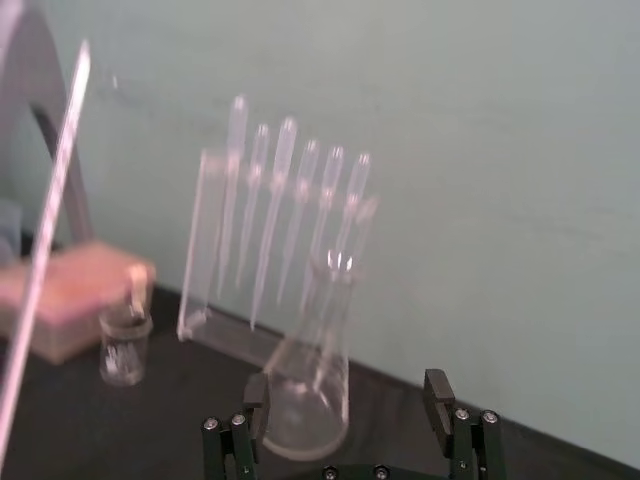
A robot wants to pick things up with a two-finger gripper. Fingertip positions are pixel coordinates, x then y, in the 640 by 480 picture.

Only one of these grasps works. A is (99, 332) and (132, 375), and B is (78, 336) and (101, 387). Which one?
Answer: A

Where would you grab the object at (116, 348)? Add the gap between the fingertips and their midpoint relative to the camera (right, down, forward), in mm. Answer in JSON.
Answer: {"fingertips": [[85, 352], [162, 348]], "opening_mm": 60, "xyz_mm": [-173, 90, 340]}

